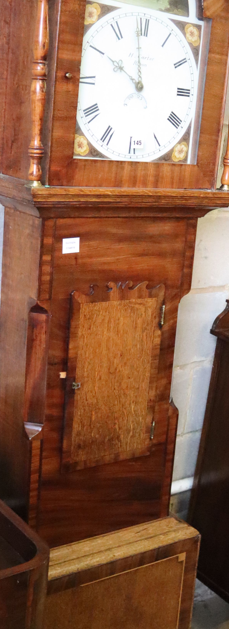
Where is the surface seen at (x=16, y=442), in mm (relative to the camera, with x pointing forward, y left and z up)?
(1453, 179, -235)

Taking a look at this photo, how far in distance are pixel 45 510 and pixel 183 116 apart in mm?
752

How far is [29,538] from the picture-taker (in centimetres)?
107

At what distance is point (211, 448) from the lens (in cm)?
198

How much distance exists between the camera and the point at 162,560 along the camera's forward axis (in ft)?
5.08

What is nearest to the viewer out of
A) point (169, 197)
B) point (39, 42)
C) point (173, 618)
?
point (39, 42)

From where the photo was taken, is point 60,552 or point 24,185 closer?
point 24,185

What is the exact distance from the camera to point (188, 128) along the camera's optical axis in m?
1.41

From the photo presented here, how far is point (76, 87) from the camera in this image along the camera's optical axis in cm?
121

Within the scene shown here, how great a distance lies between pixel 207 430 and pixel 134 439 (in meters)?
0.50

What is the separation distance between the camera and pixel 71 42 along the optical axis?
119 cm

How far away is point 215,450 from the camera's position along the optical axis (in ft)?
6.44

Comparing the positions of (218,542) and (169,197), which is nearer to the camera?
(169,197)

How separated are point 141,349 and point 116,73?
50cm

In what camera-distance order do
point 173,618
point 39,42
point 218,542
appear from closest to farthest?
point 39,42 < point 173,618 < point 218,542

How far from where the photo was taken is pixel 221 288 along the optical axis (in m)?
1.94

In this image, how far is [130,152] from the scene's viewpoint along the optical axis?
1.33 metres

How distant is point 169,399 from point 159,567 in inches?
12.8

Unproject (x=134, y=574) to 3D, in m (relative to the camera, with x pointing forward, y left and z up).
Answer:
(1.51, -0.04, -0.49)

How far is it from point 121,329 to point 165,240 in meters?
0.18

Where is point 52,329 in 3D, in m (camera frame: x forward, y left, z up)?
(1.35, 0.10, -0.03)

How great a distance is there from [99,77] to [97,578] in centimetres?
88
